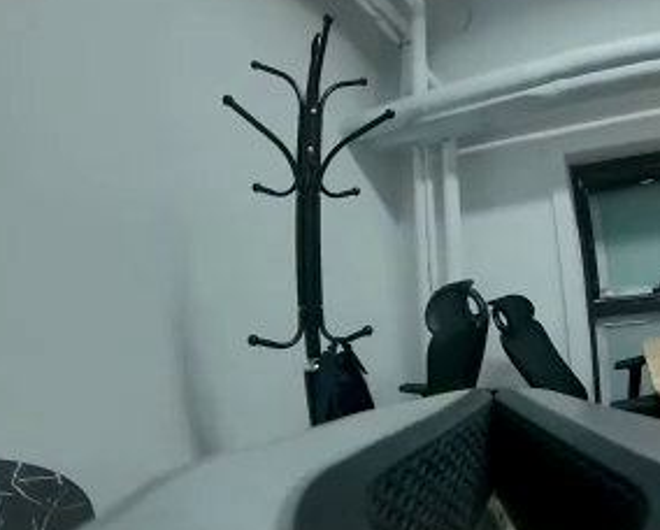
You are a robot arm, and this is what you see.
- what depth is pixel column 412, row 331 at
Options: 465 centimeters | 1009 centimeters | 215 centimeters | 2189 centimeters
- 215 centimeters
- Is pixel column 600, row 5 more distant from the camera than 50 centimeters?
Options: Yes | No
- Yes
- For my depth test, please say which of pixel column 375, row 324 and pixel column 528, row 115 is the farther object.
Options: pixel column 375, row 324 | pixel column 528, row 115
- pixel column 375, row 324
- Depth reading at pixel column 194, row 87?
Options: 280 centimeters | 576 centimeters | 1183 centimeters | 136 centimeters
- 136 centimeters
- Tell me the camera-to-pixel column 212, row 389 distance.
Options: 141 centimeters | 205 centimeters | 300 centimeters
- 141 centimeters
